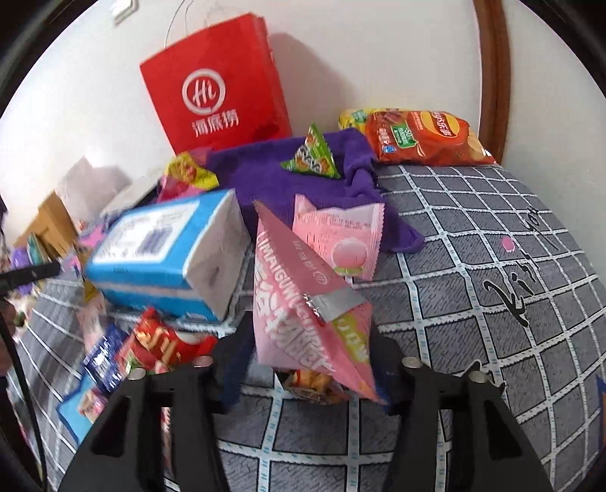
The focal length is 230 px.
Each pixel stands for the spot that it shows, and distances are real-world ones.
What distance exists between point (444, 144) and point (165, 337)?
37.5 cm

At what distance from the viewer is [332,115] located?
42.7 cm

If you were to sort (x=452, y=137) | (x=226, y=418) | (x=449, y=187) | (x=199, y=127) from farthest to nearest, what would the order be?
(x=199, y=127) → (x=452, y=137) → (x=449, y=187) → (x=226, y=418)

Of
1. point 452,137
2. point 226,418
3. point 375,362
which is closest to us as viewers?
point 375,362

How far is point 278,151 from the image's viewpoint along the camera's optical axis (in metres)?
0.334

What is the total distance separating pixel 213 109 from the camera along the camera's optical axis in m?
0.316

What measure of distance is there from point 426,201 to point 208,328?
22.8cm

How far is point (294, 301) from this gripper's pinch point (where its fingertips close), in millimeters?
59

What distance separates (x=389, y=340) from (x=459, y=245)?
12.7 centimetres

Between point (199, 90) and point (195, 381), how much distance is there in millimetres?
418

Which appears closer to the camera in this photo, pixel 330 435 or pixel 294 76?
pixel 330 435

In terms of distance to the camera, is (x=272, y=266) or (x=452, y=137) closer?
(x=272, y=266)

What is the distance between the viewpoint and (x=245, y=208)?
0.191m

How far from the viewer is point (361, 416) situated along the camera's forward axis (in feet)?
0.324

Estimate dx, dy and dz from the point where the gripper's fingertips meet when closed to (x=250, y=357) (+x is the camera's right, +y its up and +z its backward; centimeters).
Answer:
(-2.5, -0.4, 4.1)

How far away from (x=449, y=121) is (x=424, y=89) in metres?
0.187

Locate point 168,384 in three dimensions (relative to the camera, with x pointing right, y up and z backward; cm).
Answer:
(-4.8, -4.3, -6.1)

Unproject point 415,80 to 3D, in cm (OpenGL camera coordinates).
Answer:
(22.6, 37.4, -34.5)

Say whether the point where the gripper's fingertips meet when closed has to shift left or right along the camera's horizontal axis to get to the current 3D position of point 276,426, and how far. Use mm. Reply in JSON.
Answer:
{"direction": "left", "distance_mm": 18}

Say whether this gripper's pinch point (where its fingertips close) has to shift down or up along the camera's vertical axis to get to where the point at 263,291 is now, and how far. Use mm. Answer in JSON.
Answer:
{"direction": "up", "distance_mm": 24}

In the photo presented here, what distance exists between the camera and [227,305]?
164mm

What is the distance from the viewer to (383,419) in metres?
0.095

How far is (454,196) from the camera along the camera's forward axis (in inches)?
8.60

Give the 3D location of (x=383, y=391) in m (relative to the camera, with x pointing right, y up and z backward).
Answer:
(0.025, -0.044, -0.066)

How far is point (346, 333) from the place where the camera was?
3.02 inches

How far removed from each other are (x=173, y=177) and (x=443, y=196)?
350mm

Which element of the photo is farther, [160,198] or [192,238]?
[160,198]
